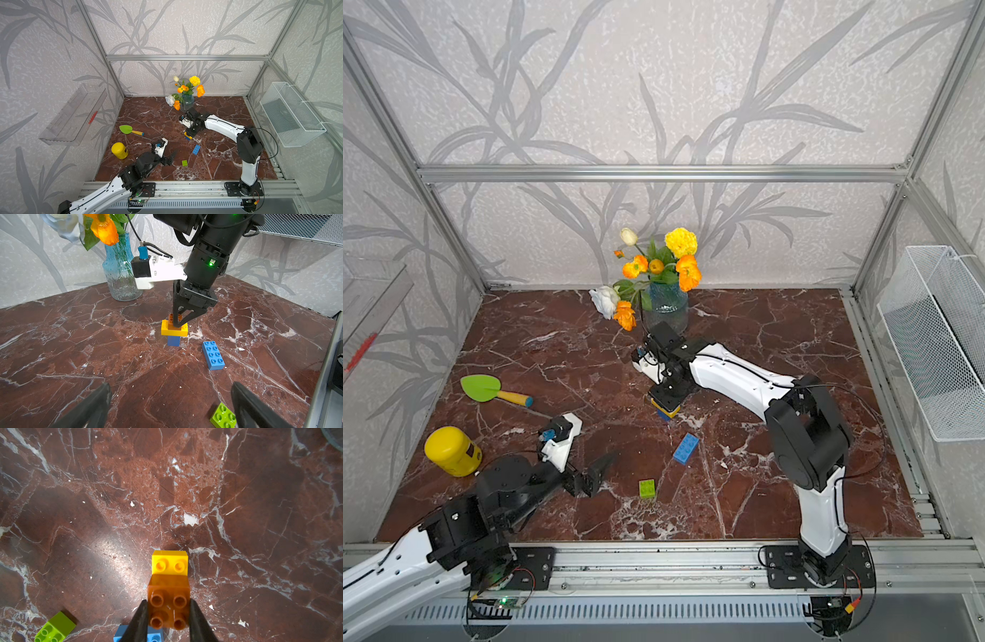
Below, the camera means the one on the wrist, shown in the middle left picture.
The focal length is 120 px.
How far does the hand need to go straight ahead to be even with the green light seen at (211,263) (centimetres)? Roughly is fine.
14 cm
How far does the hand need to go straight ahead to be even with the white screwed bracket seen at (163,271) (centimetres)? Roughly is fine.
15 cm
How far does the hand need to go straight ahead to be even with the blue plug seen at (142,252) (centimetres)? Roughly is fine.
16 cm
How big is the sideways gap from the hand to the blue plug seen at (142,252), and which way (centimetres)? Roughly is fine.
5 cm left
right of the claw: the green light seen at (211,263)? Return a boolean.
true
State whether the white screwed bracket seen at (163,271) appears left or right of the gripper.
left
